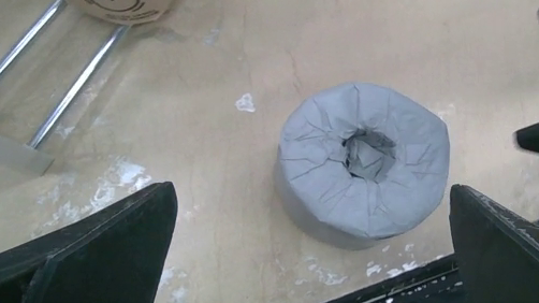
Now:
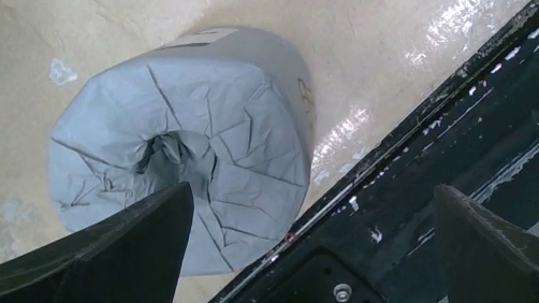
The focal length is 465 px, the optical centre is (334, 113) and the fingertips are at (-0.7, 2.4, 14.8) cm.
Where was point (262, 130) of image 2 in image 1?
[432, 153]
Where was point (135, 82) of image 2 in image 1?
[376, 94]
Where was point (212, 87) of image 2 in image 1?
[416, 117]
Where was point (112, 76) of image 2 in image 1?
[364, 86]
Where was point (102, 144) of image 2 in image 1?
[337, 116]
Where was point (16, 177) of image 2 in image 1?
[158, 151]
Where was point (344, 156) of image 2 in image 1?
[396, 261]
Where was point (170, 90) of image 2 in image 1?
[392, 107]
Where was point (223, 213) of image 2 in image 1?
[383, 192]
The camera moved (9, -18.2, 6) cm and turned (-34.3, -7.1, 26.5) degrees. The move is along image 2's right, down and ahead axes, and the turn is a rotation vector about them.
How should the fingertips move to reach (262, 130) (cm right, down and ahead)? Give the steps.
Same point in image 1: (432, 153)
Lens distortion: small
With the camera's turn undone = (432, 153) rotated by (34.3, 7.1, -26.5) degrees = (452, -222)
Parallax in y = -222 - 130 = -352 px
Pixels from centre = -222 - 113 = -335 px
Depth = (focal length * move down - pixels from centre * move ahead) / parallax = (465 * (-18.2) - (-335) * 6) / (-352) = (-8463 - (-2010)) / (-352) = -6453 / (-352) = 18.3 cm
Right of the camera = (x - centre x) * depth / focal length = (262 - 334) * 18.3 / 465 = -2.8 cm
Down from the camera = (y - centre y) * depth / focal length = (130 - 113) * 18.3 / 465 = 0.7 cm
From the fingertips = (right, down, depth) - fingertips = (-2.8, 0.7, 18.3) - (-0.7, 2.4, 14.8) = (-2.1, -1.7, 3.5) cm
Would closing now pinch that exact spot? no
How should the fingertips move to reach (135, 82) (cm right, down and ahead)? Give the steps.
Same point in image 1: (376, 94)
Lens distortion: small
With the camera's turn undone = (376, 94) rotated by (34.3, 7.1, -26.5) degrees = (359, -265)
Parallax in y = -265 - 82 = -347 px
Pixels from centre = -265 - 113 = -378 px
Depth = (focal length * move down - pixels from centre * move ahead) / parallax = (465 * (-18.2) - (-378) * 6) / (-347) = (-8463 - (-2268)) / (-347) = -6195 / (-347) = 17.9 cm
Right of the camera = (x - centre x) * depth / focal length = (135 - 334) * 17.9 / 465 = -7.7 cm
Down from the camera = (y - centre y) * depth / focal length = (82 - 113) * 17.9 / 465 = -1.2 cm
From the fingertips = (right, down, depth) - fingertips = (-7.7, -1.2, 17.9) - (-0.7, 2.4, 14.8) = (-7.0, -3.6, 3.1) cm
Would closing now pinch that exact spot? no
